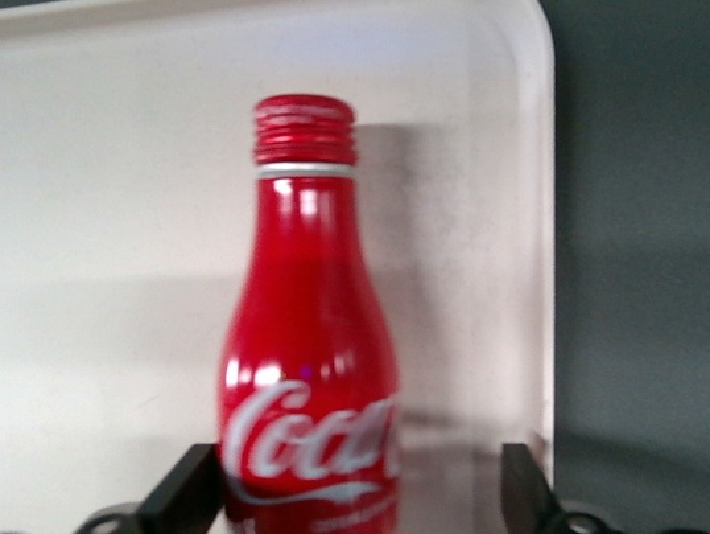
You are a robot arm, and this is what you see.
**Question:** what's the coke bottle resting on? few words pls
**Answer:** on the cream tray

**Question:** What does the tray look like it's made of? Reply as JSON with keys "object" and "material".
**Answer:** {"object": "tray", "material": "plastic"}

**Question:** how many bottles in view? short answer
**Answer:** just one

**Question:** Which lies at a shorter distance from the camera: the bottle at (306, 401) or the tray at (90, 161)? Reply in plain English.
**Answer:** The nearer one is the bottle.

